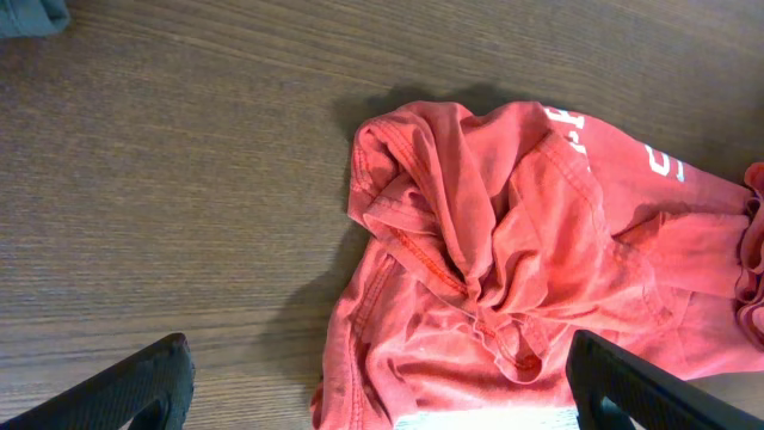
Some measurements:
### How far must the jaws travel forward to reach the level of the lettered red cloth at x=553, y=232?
14.3 cm

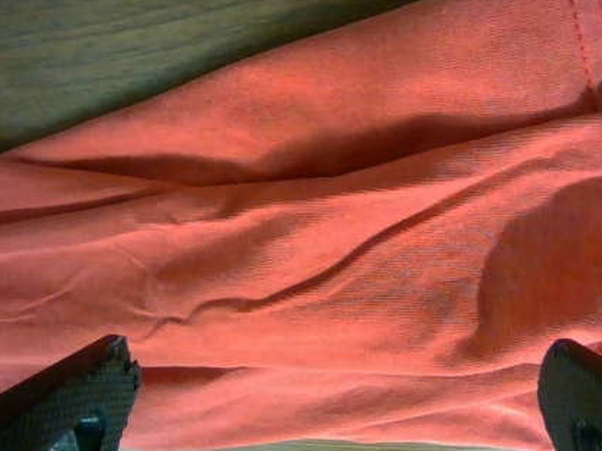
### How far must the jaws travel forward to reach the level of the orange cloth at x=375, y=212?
5.6 cm

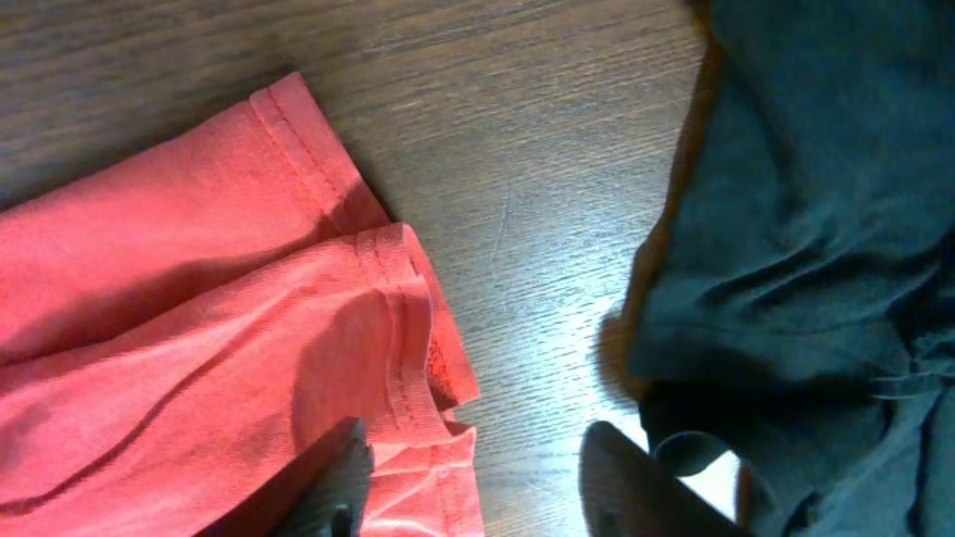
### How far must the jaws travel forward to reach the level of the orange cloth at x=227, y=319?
4.8 cm

